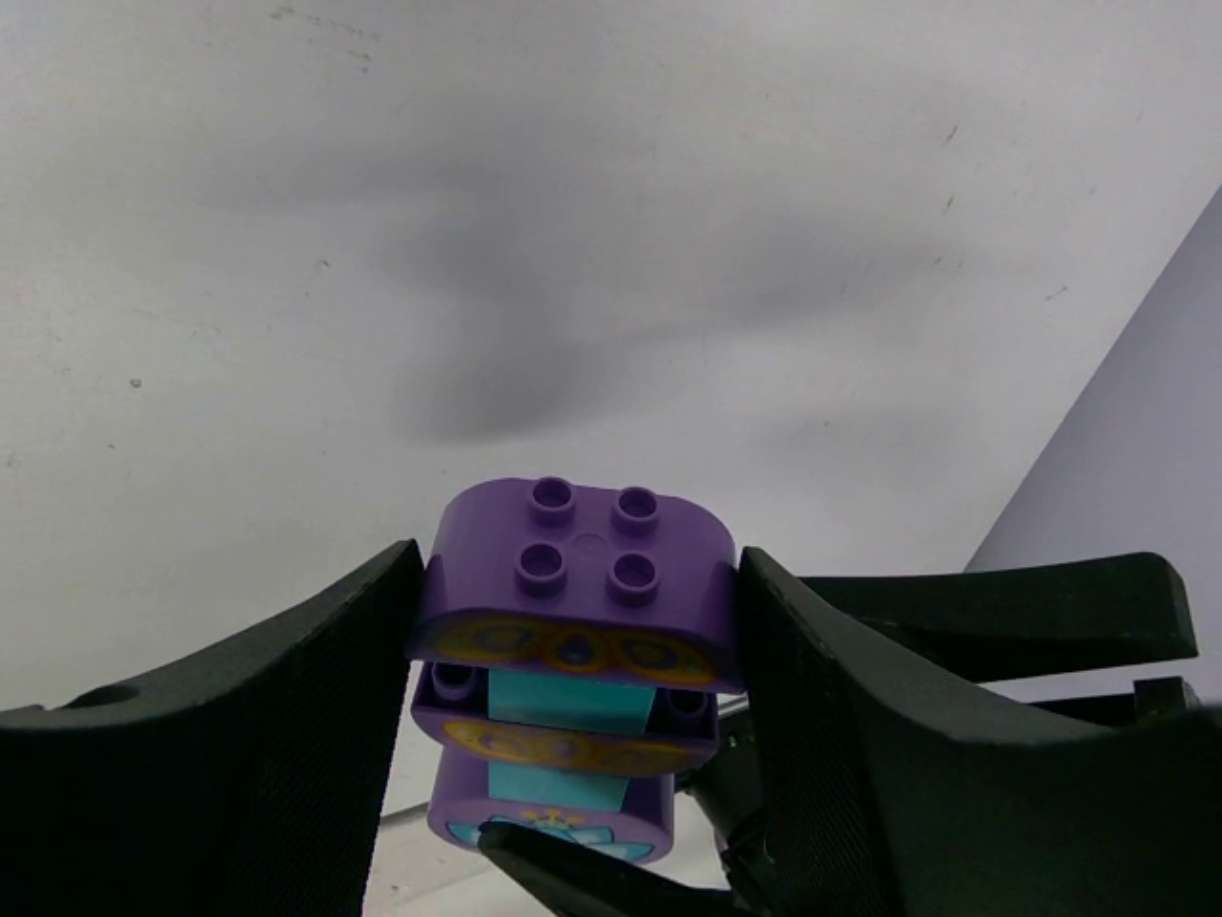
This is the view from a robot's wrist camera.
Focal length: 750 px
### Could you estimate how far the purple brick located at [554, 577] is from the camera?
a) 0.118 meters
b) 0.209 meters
a

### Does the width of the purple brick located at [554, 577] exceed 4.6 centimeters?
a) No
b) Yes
a

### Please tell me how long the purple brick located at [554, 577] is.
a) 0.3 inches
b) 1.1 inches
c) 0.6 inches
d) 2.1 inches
d

